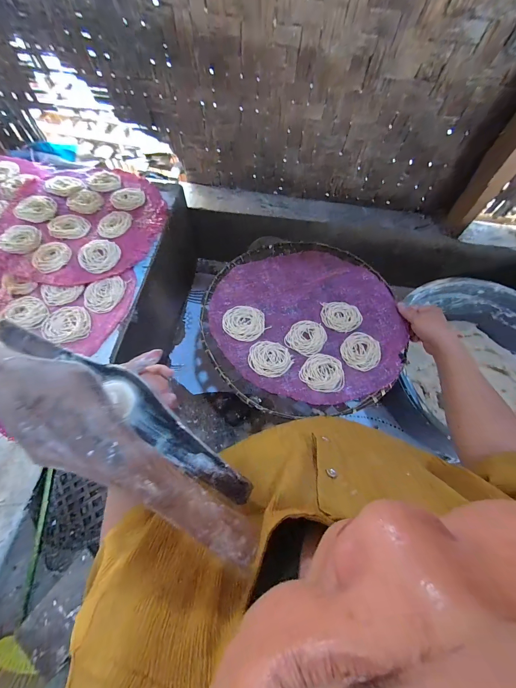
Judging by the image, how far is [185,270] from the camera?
2.604ft

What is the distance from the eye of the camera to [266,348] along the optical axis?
499mm

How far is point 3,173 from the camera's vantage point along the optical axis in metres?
0.625

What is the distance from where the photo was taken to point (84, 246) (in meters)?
0.535

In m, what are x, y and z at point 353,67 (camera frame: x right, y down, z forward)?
(0.194, -0.562, 0.559)

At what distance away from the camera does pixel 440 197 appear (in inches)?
31.78

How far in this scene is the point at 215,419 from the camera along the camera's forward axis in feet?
2.128

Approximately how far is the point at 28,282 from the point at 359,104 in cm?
78.4

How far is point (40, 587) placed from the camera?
3.588 ft

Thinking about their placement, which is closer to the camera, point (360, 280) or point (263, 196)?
point (360, 280)

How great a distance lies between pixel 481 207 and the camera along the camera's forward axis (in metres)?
0.715

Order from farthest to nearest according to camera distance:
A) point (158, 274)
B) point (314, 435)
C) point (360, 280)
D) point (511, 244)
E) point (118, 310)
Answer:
point (511, 244)
point (158, 274)
point (360, 280)
point (118, 310)
point (314, 435)

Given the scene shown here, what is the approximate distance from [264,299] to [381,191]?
554 millimetres

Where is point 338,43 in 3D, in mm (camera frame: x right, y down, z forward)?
(155, -577, 527)

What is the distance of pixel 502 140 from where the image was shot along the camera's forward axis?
23.85 inches

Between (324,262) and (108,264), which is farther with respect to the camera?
(324,262)

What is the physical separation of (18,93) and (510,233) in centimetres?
145.7

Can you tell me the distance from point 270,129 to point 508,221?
30.34 inches

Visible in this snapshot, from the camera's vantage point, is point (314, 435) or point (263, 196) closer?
point (314, 435)

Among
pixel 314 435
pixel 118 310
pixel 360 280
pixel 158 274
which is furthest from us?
pixel 158 274

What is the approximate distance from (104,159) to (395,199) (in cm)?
91.0

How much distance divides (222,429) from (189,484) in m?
0.479

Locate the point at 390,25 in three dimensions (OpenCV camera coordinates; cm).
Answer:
(24.0, -57.6, 49.8)
